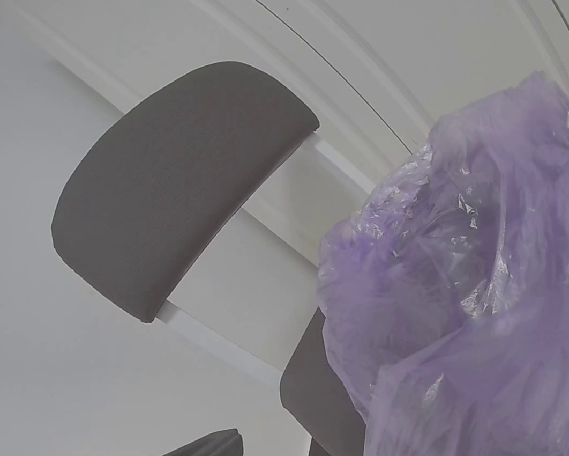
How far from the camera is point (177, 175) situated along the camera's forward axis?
35.2 cm

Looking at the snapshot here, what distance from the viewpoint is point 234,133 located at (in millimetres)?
392

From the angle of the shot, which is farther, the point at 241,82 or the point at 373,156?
the point at 373,156

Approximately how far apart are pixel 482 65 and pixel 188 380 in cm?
90.4

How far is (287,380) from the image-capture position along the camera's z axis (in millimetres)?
299

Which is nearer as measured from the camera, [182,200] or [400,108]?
[182,200]

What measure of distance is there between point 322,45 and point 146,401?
2.605ft

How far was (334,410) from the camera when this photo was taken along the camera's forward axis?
19.1 cm

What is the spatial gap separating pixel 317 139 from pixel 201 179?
0.20 meters

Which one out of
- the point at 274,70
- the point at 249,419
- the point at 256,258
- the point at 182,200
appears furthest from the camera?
the point at 256,258

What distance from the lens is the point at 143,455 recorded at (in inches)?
17.72

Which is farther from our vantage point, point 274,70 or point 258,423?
point 258,423

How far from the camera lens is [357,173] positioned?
0.46 metres

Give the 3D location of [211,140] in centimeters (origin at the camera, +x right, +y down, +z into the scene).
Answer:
(-9.8, -11.6, 38.0)

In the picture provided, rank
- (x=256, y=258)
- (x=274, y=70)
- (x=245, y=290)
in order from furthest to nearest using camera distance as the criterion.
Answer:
(x=256, y=258), (x=245, y=290), (x=274, y=70)

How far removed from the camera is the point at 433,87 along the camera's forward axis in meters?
0.46

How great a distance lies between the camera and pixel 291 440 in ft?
2.07

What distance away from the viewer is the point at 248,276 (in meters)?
0.91

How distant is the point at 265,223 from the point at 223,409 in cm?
48.7

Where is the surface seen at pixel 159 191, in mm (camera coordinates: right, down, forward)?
(-149, -47, 340)

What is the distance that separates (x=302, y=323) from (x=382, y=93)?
0.73 metres

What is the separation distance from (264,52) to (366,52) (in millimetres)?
190

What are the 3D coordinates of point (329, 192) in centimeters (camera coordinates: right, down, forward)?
(10.2, -8.4, 65.1)
